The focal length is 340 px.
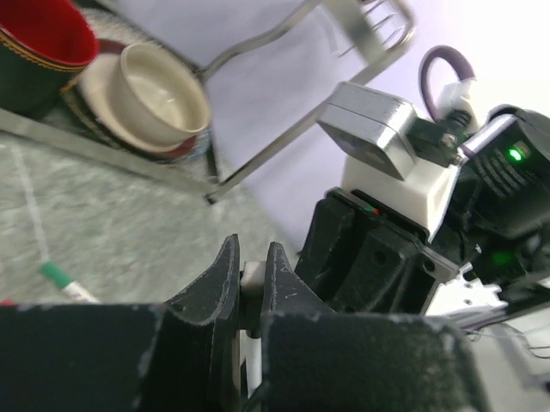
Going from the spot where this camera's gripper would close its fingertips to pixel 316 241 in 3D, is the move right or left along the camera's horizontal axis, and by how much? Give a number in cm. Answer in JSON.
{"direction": "right", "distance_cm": 2.9}

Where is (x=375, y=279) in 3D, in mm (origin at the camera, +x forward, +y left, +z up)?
(157, -47, -33)

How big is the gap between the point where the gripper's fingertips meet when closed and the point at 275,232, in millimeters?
584

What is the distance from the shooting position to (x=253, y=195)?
2.412 feet

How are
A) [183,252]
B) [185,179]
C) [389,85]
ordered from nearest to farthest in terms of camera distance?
1. [183,252]
2. [185,179]
3. [389,85]

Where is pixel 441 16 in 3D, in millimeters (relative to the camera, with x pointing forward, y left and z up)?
(570, -287, 328)

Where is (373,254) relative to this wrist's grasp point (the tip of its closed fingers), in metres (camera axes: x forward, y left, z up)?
(0.008, -0.053, -0.004)

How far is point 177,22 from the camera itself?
0.710 m

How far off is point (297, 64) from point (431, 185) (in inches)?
22.89

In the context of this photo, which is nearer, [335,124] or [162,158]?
[335,124]

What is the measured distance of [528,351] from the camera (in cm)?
68.0

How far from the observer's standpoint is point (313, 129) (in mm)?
699

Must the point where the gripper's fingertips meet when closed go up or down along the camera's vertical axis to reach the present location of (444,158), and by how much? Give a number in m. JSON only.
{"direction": "up", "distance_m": 0.039}

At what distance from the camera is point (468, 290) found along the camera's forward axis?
18.22 inches

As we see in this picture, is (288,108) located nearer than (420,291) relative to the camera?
No

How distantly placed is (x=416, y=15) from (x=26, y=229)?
659 mm

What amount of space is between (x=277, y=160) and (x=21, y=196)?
489 millimetres

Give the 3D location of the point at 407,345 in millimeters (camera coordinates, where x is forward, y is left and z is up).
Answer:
(31, -13, -13)

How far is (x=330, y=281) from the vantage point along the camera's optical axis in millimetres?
182

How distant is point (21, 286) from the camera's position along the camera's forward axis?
0.310 meters

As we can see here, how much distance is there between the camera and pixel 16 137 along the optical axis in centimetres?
38.0

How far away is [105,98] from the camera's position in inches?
17.53

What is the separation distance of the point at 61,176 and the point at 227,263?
1.239ft

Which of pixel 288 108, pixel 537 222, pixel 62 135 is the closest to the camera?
pixel 537 222

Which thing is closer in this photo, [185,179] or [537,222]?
[537,222]

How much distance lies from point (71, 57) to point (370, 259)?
379mm

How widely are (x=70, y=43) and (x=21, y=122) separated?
100mm
